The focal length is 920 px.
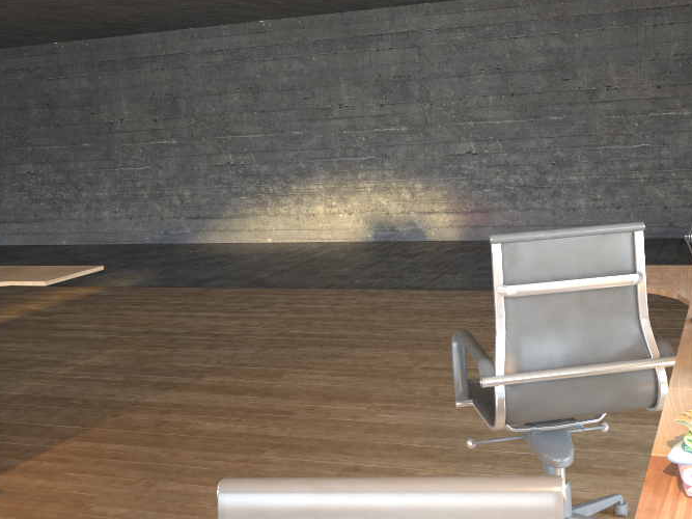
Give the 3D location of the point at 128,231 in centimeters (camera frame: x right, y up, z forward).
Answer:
(-272, 36, 1174)

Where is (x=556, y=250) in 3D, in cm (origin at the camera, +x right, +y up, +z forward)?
(58, 2, 252)

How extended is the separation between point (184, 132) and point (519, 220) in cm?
425

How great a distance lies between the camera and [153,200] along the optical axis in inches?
453

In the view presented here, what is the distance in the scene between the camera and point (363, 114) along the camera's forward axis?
10.2 m

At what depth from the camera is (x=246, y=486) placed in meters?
1.35

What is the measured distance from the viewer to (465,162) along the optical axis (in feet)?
32.1

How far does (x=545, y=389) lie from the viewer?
2526 millimetres

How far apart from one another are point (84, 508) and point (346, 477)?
2.47 meters

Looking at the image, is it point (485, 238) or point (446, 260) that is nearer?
point (446, 260)

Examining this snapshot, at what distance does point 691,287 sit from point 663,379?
517 millimetres

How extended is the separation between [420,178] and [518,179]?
3.59ft

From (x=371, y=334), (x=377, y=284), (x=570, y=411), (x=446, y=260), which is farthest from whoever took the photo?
(x=446, y=260)

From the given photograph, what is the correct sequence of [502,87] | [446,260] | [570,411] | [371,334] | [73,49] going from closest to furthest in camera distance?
[570,411] < [371,334] < [446,260] < [502,87] < [73,49]

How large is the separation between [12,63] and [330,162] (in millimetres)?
4715

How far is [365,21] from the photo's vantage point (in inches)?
393

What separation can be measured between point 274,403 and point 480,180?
18.7 feet

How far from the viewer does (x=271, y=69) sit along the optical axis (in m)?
10.5

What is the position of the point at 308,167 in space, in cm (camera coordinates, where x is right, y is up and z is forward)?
(-43, 106, 1056)

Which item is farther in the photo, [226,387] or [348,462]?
[226,387]

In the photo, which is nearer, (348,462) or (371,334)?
(348,462)

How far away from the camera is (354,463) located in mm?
3732

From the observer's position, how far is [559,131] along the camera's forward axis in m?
9.31
